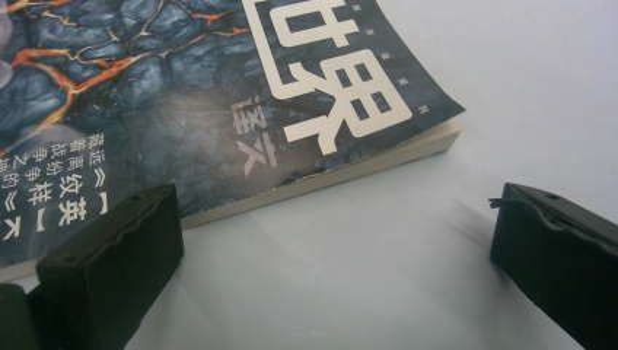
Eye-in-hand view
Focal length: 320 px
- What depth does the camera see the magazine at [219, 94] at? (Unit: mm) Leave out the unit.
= 114
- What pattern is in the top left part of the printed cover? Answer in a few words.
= Glowing orange cracks between dark rocks
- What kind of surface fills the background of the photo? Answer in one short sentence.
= It is a plain, smooth white surface.
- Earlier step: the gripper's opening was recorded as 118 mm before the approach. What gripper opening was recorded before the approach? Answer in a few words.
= 118 mm
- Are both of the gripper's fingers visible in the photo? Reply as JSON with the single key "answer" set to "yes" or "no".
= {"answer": "yes"}
